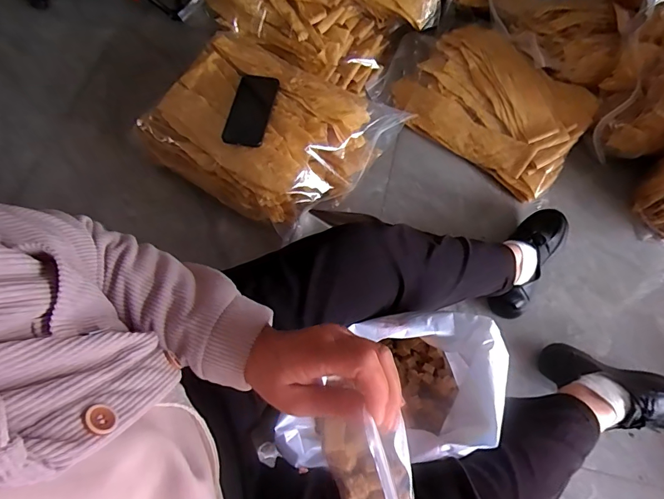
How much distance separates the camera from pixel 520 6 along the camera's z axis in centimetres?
109.8

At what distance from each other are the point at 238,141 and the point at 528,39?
0.753 meters

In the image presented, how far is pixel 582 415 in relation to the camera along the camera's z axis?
0.632 m

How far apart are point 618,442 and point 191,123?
101.4 cm

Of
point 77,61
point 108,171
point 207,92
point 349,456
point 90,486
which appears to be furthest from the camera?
point 77,61

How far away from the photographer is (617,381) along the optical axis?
2.282 ft

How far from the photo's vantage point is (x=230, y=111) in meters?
0.795

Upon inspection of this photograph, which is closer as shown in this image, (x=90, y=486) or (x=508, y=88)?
(x=90, y=486)

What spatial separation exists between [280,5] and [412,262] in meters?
0.743

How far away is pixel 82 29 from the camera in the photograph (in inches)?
44.27

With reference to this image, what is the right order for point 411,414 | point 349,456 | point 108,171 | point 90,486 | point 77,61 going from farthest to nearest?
1. point 77,61
2. point 108,171
3. point 411,414
4. point 349,456
5. point 90,486

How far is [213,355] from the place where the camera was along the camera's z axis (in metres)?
0.326

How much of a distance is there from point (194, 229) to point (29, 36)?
824 mm

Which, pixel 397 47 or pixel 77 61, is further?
pixel 77 61

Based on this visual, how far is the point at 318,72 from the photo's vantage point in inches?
38.64

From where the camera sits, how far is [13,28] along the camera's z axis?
1.163 m

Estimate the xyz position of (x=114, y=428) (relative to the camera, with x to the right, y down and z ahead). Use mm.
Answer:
(-118, 97, 221)

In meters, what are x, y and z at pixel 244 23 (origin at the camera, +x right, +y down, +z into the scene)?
(-0.218, -0.562, 1.014)

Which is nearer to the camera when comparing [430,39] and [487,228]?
[487,228]

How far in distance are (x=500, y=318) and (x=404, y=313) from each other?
32.7 cm

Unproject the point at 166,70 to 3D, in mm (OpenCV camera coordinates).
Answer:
(-451, -485, 1105)

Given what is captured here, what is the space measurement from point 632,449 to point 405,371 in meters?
0.459

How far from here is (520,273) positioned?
761 mm
